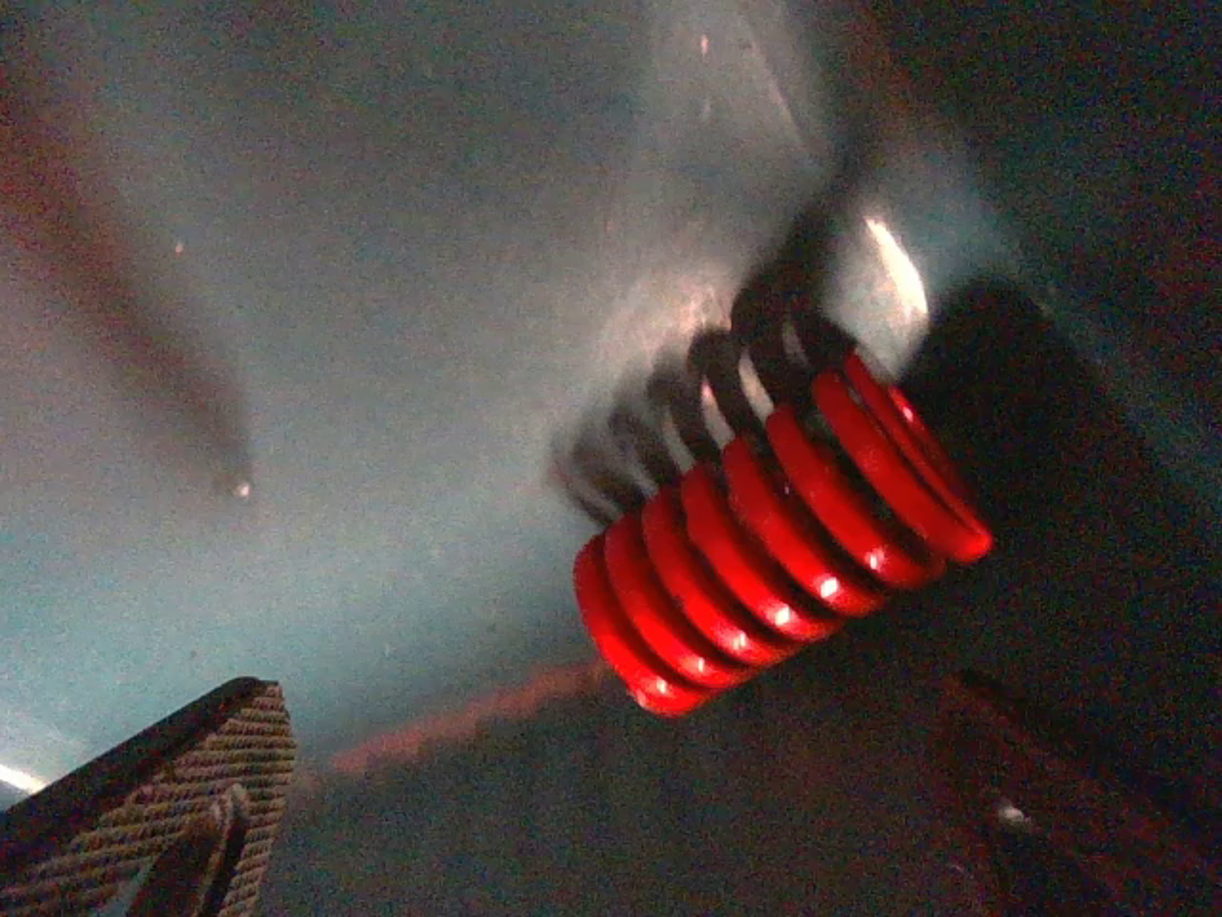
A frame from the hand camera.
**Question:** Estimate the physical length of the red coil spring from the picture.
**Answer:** 5.0 centimeters

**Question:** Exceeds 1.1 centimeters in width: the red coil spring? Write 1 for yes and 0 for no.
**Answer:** 1

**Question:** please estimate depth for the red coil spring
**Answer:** 9.1 centimeters

